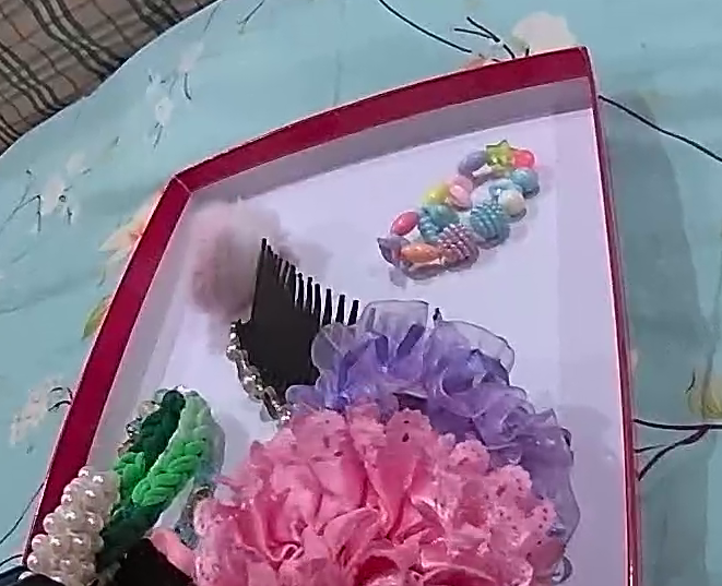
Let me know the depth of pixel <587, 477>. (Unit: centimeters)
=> That's 16.3 cm.
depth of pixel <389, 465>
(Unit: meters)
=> I'd estimate 0.117 m.
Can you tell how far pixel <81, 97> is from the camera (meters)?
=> Its depth is about 0.558 m.
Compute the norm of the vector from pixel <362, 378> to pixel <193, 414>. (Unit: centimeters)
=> 9.1 cm
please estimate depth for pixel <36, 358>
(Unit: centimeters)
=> Maybe 36.5 cm.
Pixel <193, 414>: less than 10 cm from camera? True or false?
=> False
